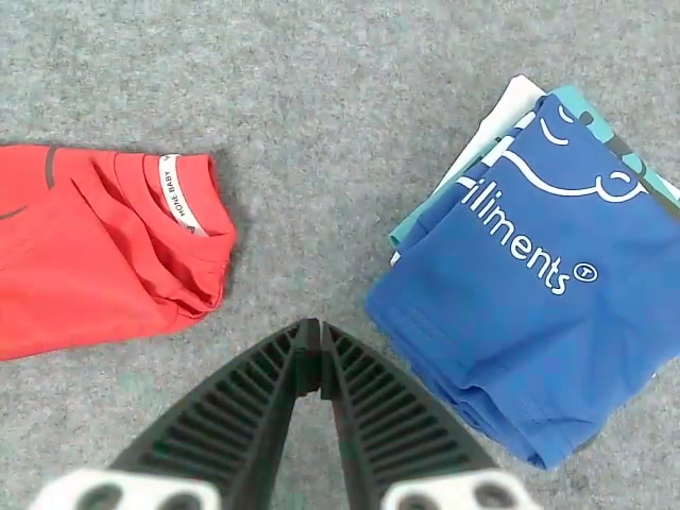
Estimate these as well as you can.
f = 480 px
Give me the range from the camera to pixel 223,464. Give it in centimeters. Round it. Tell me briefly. The range from the camera to pixel 223,464 is 8 centimeters.
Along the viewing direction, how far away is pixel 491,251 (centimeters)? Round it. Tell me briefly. The depth of pixel 491,251 is 25 centimeters.
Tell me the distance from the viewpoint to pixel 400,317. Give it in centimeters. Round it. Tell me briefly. The camera sees pixel 400,317 at a depth of 25 centimeters.
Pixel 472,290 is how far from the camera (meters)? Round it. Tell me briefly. Pixel 472,290 sits 0.25 meters from the camera.
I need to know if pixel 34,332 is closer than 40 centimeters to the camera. Yep
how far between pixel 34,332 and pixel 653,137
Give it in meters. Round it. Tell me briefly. The straight-line distance between pixel 34,332 and pixel 653,137 is 0.42 meters.
